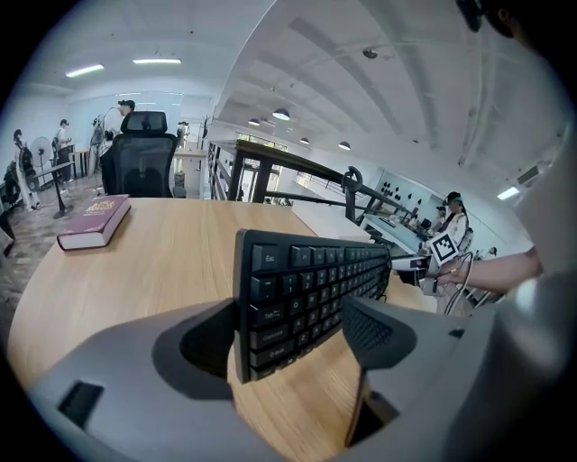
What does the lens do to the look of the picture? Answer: Wide fisheye distortion with dark corners.
How far apart are the keyboard at <307, 289> and the point at <367, 133> in real space, point to point? (in cm) Leave out the unit. Answer: 704.3
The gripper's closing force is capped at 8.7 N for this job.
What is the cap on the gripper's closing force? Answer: 8.7 N
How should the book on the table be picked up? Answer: Grip it firmly across its closed covers so that it doesn't fall open.
From the camera, how far is the point at <237, 193>? (in cm) Leave out the unit. Answer: 66.3
Is the separation between the keyboard at <307, 289> and the camera under 20 cm? Return a boolean. Answer: true
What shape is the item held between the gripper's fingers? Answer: It is a long, flat rectangle.
What's the distance from my viewpoint to the point at <215, 284>? (in cm) Leave out the unit. Answer: 22.5
